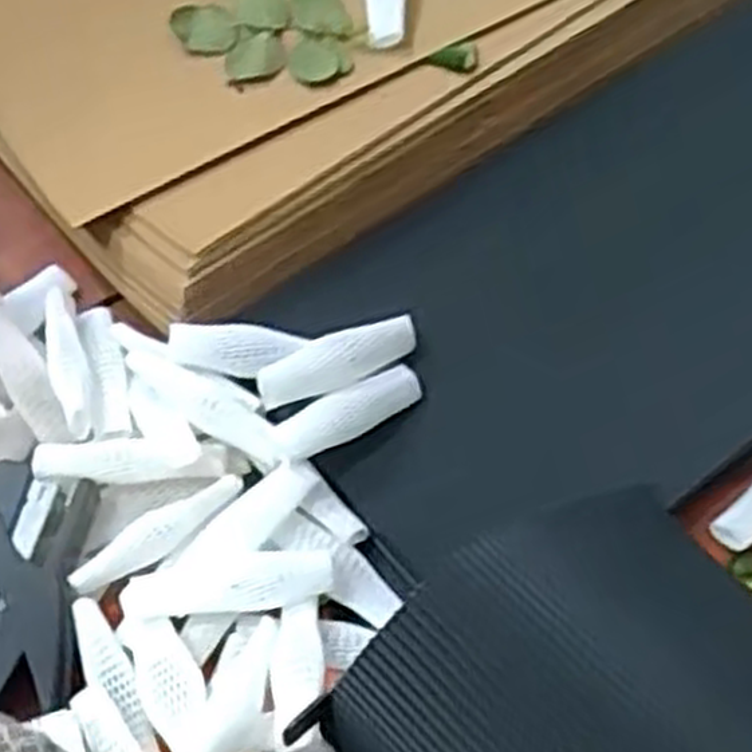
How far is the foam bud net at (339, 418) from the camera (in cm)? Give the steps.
Endpoints: (277, 446), (421, 385)
True size ~ 7.4 cm
Apparent size = sqrt((421 - 277)**2 + (446 - 385)**2) = 156 px
Focal length ~ 1070 px
Depth = focal length * true size / apparent size = 1070 * 7.4 / 156 = 50.8 cm
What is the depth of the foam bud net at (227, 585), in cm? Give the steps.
Endpoints: (122, 594), (333, 575)
True size ~ 9.3 cm
Apparent size = sqrt((333 - 122)**2 + (594 - 575)**2) = 212 px
Depth = focal length * true size / apparent size = 1070 * 9.3 / 212 = 46.9 cm
